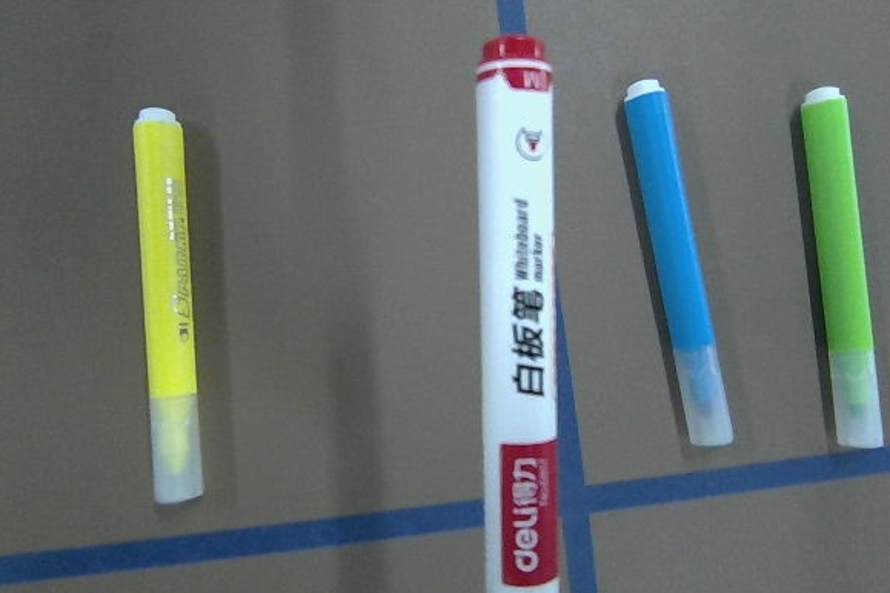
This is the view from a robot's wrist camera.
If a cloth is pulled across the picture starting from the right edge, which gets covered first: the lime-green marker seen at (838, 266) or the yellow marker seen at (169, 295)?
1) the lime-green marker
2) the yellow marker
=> 1) the lime-green marker
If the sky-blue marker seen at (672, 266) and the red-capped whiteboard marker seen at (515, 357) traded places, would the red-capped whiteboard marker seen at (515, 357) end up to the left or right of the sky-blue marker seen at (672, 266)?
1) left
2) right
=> 2) right
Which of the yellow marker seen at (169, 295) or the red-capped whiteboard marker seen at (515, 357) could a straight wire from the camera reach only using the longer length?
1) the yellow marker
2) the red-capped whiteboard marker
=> 1) the yellow marker
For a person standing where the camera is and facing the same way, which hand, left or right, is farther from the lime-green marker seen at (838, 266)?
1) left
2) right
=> 1) left
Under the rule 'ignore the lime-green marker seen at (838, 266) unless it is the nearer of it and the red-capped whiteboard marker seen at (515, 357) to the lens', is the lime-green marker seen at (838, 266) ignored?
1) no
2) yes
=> 2) yes
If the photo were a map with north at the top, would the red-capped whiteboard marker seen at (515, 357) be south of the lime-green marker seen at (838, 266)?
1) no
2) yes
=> 2) yes
